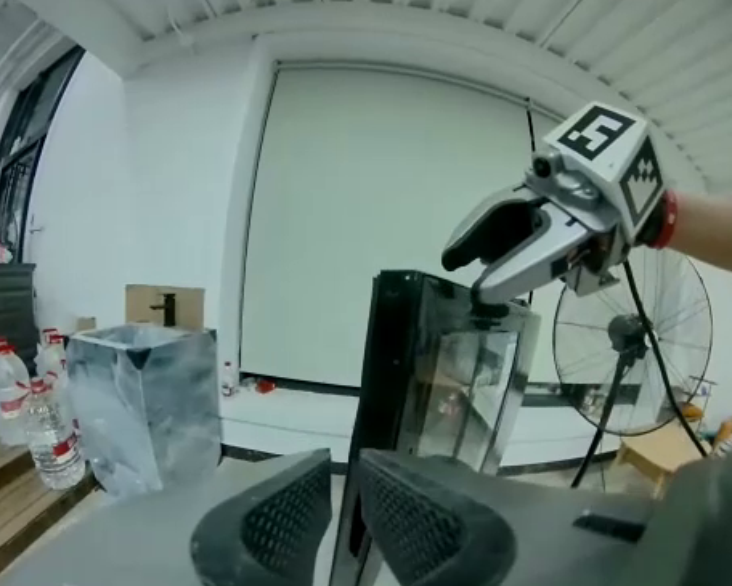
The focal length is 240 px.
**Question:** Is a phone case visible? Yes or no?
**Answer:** No

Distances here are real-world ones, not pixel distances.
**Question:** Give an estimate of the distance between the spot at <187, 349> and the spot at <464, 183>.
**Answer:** 1.69 meters

